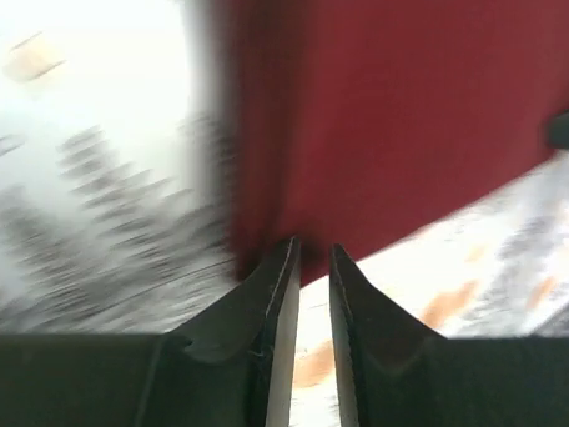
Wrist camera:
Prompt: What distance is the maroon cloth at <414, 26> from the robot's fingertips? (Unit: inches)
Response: 3.6

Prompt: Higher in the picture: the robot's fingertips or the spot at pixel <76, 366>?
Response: the robot's fingertips

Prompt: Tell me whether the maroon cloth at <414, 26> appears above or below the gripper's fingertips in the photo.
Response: above

